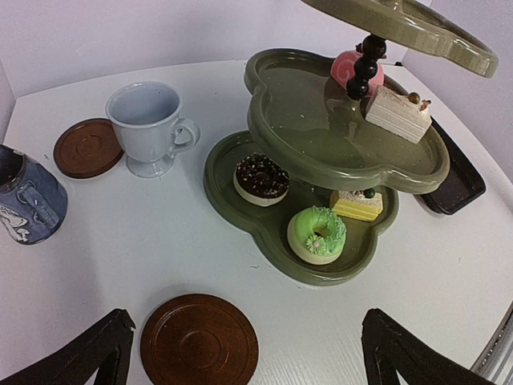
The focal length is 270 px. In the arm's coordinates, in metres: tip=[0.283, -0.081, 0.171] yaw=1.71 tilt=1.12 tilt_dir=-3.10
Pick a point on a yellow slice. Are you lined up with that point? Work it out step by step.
Yellow slice: at (357, 204)
Where the gripper would land, going straight down: (215, 353)
Gap right in the image ≈ 0.165 m
Gap up in the image ≈ 0.168 m
Image right, in the arm's axes = (cos(yaw), sin(yaw)) = (cos(1.71), sin(1.71)) = (-0.139, 0.990)
Image up, in the arm's axes = (-sin(yaw), cos(yaw)) = (-0.990, -0.139)
Move = gap right * image right + gap up * image up = 0.165 * (-0.139, 0.990) + 0.168 * (-0.990, -0.139) = (-0.189, 0.140) m
New position = tip + move = (0.283, -0.081) + (-0.189, 0.140) = (0.094, 0.059) m
Distance to move = sqrt((-0.189)^2 + 0.140^2) = 0.235 m
Lined up (within 0.02 m)? 0.235 >= 0.02, so no
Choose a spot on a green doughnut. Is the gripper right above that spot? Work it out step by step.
Green doughnut: at (317, 234)
Where the gripper would land, going straight down: (215, 353)
Gap right in the image ≈ 0.108 m
Gap up in the image ≈ 0.130 m
Image right, in the arm's axes = (cos(yaw), sin(yaw)) = (cos(1.71), sin(1.71)) = (-0.139, 0.990)
Image up, in the arm's axes = (-sin(yaw), cos(yaw)) = (-0.990, -0.139)
Move = gap right * image right + gap up * image up = 0.108 * (-0.139, 0.990) + 0.130 * (-0.990, -0.139) = (-0.144, 0.089) m
New position = tip + move = (0.283, -0.081) + (-0.144, 0.089) = (0.139, 0.008) m
Distance to move = sqrt((-0.144)^2 + 0.089^2) = 0.169 m
Lined up (within 0.02 m)? 0.169 >= 0.02, so no
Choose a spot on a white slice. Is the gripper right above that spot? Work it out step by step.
White slice: at (398, 115)
Where the gripper would land, going straight down: (215, 353)
Gap right in the image ≈ 0.155 m
Gap up in the image ≈ 0.188 m
Image right, in the arm's axes = (cos(yaw), sin(yaw)) = (cos(1.71), sin(1.71)) = (-0.139, 0.990)
Image up, in the arm's axes = (-sin(yaw), cos(yaw)) = (-0.990, -0.139)
Move = gap right * image right + gap up * image up = 0.155 * (-0.139, 0.990) + 0.188 * (-0.990, -0.139) = (-0.208, 0.127) m
New position = tip + move = (0.283, -0.081) + (-0.208, 0.127) = (0.075, 0.046) m
Distance to move = sqrt((-0.208)^2 + 0.127^2) = 0.244 m
Lined up (within 0.02 m)? 0.244 >= 0.02, so no
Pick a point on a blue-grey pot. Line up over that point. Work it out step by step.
Blue-grey pot: at (29, 196)
Where the gripper would land, going straight down: (215, 353)
Gap right in the image ≈ -0.191 m
Gap up in the image ≈ 0.099 m
Image right, in the arm's axes = (cos(yaw), sin(yaw)) = (cos(1.71), sin(1.71)) = (-0.139, 0.990)
Image up, in the arm's axes = (-sin(yaw), cos(yaw)) = (-0.990, -0.139)
Move = gap right * image right + gap up * image up = -0.191 * (-0.139, 0.990) + 0.099 * (-0.990, -0.139) = (-0.071, -0.203) m
New position = tip + move = (0.283, -0.081) + (-0.071, -0.203) = (0.212, -0.284) m
Distance to move = sqrt((-0.071)^2 + (-0.203)^2) = 0.215 m
Lined up to begin with (within 0.02 m)? 0.215 >= 0.02, so no
